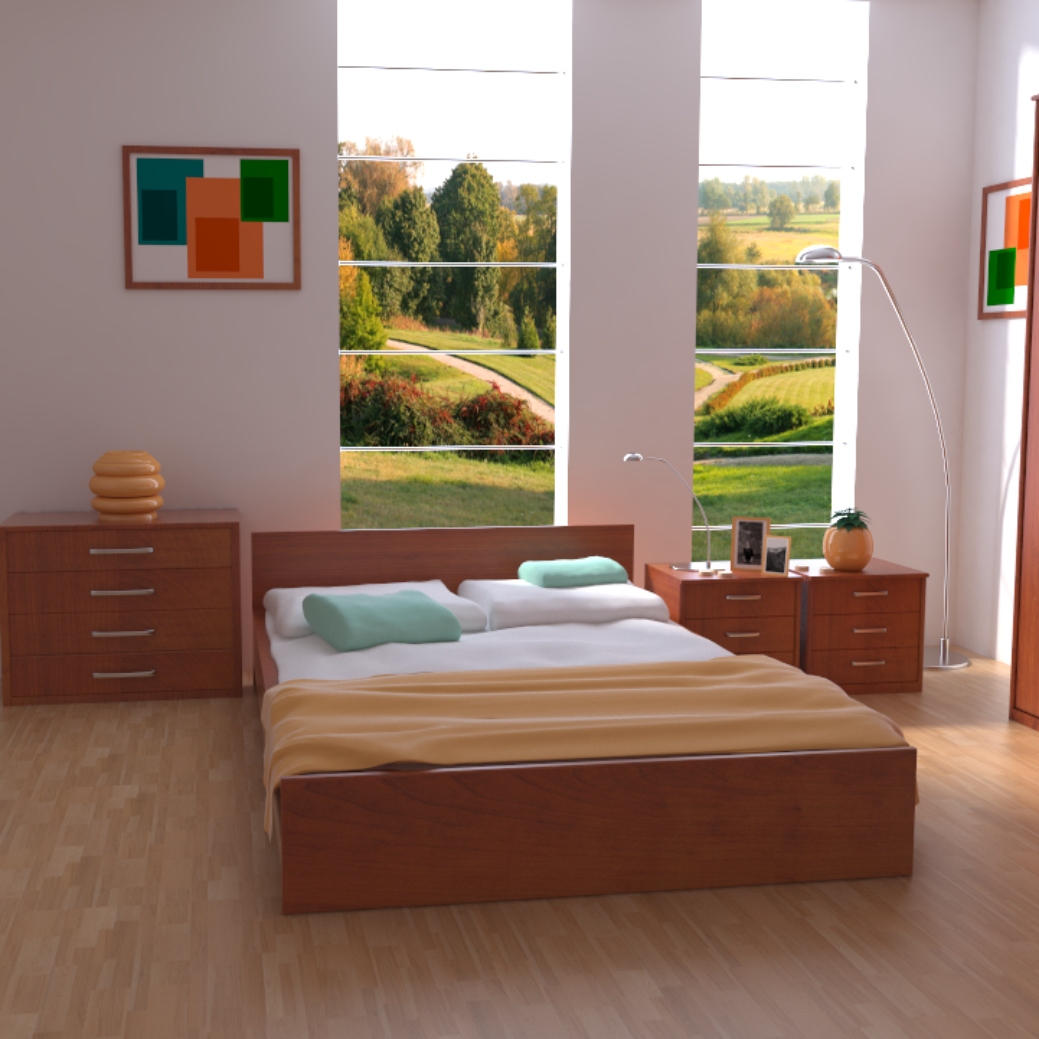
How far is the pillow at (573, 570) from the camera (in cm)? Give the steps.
Endpoints: (518, 577), (625, 568)
Real size ~ 37.9 cm
Size in pixels = sqrt((625 - 518)**2 + (577 - 568)**2) = 107 px
Focal length ~ 1280 px
Depth = focal length * real size / size in pixels = 1280 * 37.9 / 107 = 453.4 cm
